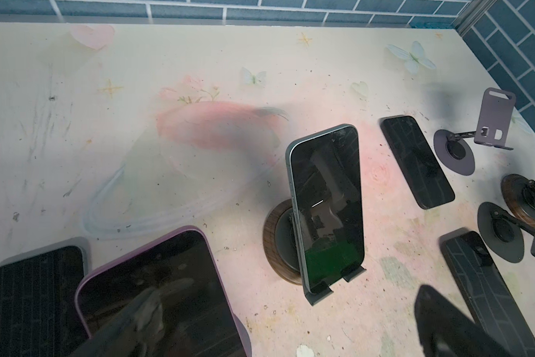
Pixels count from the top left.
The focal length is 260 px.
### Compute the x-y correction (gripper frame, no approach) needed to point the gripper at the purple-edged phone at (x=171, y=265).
left by 69 millimeters, then down by 43 millimeters

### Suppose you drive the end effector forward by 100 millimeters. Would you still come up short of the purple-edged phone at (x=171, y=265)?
no

